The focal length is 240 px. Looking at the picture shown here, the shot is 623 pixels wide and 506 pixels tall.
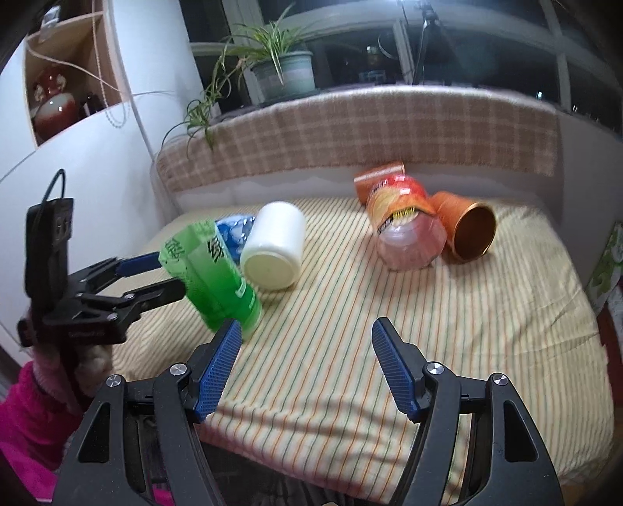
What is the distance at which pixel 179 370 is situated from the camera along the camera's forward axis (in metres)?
0.070

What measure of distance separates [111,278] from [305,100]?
39.6cm

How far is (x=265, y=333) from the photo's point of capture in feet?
0.798

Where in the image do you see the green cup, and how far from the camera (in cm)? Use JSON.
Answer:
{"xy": [212, 273], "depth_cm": 19.1}

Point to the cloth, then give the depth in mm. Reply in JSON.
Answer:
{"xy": [351, 311], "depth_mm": 241}

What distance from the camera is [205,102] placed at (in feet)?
1.243

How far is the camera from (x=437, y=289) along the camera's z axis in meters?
0.230

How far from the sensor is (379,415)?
0.150m

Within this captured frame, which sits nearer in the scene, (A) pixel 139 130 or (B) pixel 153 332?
(B) pixel 153 332

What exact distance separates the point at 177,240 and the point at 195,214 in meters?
0.449

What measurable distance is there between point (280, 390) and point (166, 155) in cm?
62.3

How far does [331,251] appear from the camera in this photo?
12.76 inches

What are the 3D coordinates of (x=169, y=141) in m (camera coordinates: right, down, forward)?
(-0.396, -0.339, 0.547)

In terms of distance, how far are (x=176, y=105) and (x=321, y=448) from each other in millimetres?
871

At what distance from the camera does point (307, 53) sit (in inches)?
15.24

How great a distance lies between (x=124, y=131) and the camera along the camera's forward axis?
17.10 inches

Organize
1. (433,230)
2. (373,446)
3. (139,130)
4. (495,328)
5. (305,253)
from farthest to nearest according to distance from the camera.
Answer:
(139,130), (305,253), (433,230), (495,328), (373,446)

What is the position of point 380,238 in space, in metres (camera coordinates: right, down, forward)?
(0.075, -0.022, 0.239)

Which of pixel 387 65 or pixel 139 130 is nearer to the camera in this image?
pixel 139 130
